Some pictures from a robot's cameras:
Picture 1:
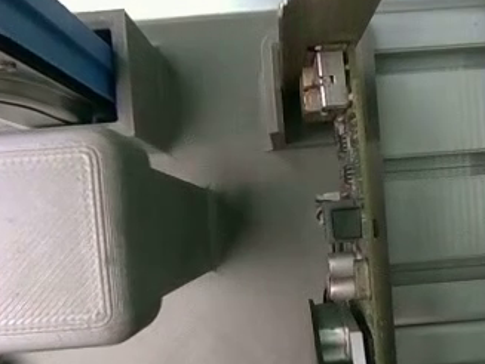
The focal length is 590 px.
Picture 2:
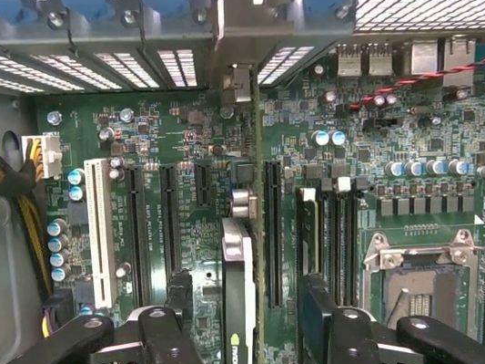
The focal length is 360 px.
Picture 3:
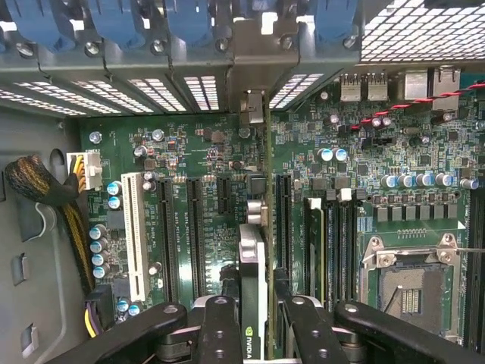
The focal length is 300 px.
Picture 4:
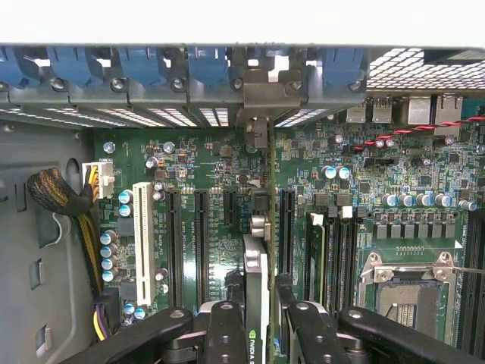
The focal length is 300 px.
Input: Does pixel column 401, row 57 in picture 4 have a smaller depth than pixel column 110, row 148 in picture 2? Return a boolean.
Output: true
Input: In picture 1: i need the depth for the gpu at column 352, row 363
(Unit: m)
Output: about 0.134 m
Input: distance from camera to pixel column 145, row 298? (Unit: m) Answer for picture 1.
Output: about 0.080 m
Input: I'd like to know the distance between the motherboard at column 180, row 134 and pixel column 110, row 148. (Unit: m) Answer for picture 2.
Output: about 0.042 m
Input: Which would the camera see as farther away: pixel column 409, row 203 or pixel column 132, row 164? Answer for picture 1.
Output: pixel column 409, row 203
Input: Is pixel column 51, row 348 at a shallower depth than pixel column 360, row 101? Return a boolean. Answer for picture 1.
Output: true
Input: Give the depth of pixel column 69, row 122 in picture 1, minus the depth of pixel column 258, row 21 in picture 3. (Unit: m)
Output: 0.087 m
